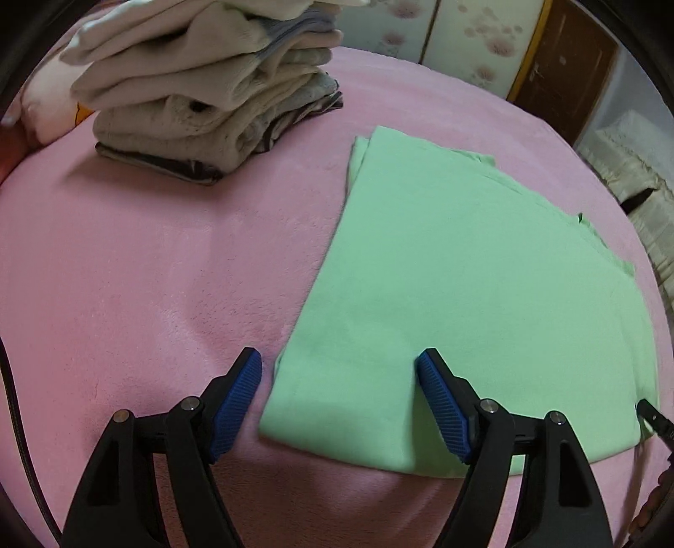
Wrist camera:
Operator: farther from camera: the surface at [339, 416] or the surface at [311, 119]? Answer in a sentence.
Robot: Ranking the surface at [339, 416] and the surface at [311, 119] by depth, the farther comes out as the surface at [311, 119].
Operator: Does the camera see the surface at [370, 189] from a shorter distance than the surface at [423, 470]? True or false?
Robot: false
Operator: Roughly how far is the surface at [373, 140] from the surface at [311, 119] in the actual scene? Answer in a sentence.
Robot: Going straight from the surface at [373, 140] to the surface at [311, 119] covers 7.9 centimeters.
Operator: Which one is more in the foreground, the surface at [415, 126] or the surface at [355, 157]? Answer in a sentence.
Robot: Of the surface at [415, 126] and the surface at [355, 157], the one in front from the camera's view is the surface at [355, 157].
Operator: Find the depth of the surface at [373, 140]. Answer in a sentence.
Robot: The distance from the camera to the surface at [373, 140] is 20.8 centimeters.
